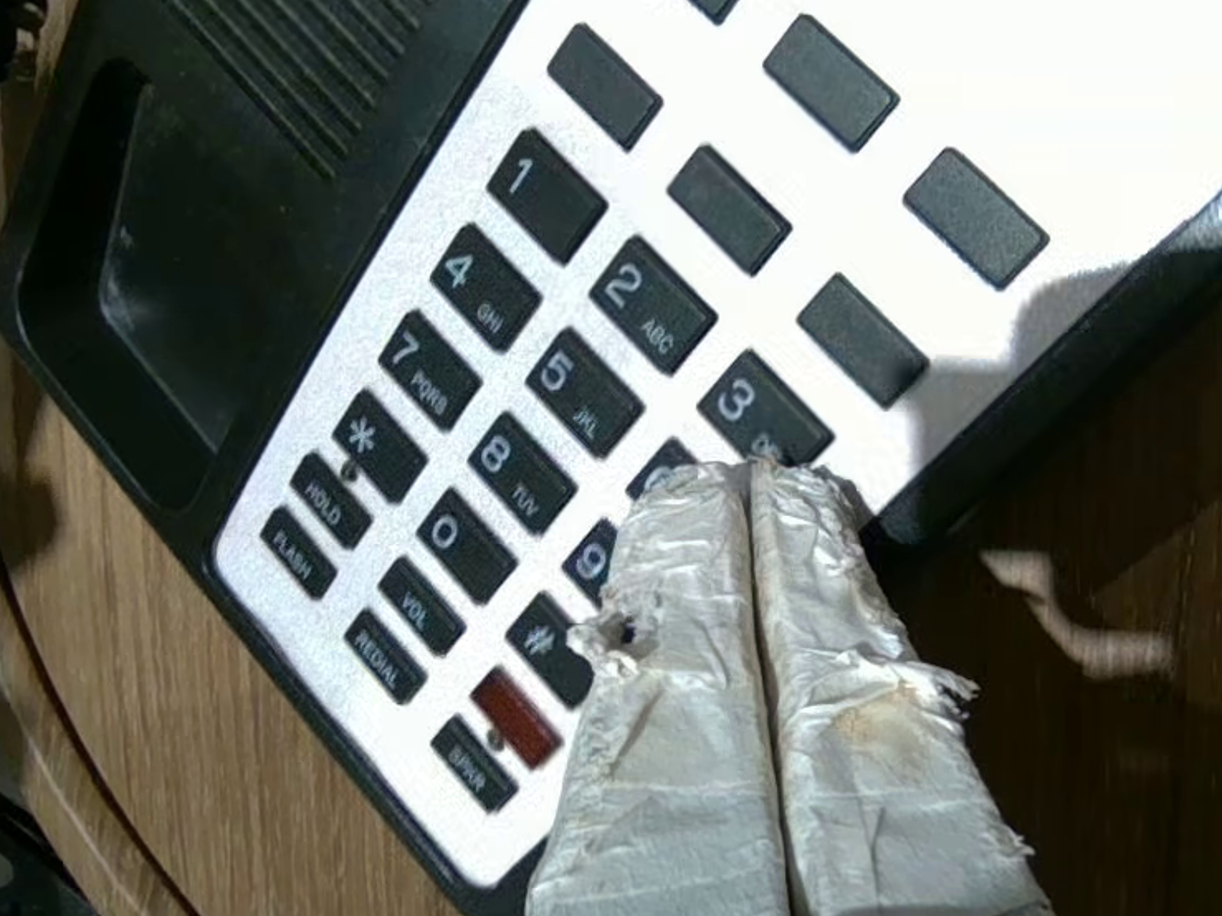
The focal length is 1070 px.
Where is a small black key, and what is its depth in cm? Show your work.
Pixel: (862, 339)
Edges: (815, 296), (908, 386)
Apparent size = √((908 − 815)² + (386 − 296)²) = 129 px
Actual size ≈ 1.6 cm
Depth = focal length × actual size / apparent size = 1070 × 1.6 / 129 = 13.3 cm
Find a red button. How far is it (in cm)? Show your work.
Pixel: (523, 728)
Edges: (483, 679), (548, 758)
Apparent size = √((548 − 483)² + (758 − 679)²) = 102 px
Actual size ≈ 1.6 cm
Depth = focal length × actual size / apparent size = 1070 × 1.6 / 102 = 16.8 cm
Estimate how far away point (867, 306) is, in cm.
13.0
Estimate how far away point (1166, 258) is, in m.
0.114
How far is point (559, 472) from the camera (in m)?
0.155
